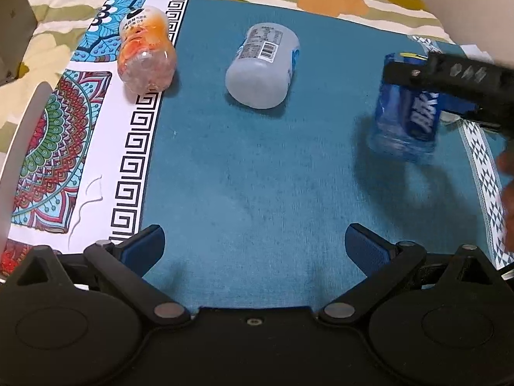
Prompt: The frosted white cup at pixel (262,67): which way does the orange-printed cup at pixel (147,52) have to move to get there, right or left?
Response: right

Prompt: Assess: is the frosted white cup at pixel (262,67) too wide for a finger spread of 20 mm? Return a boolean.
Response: true

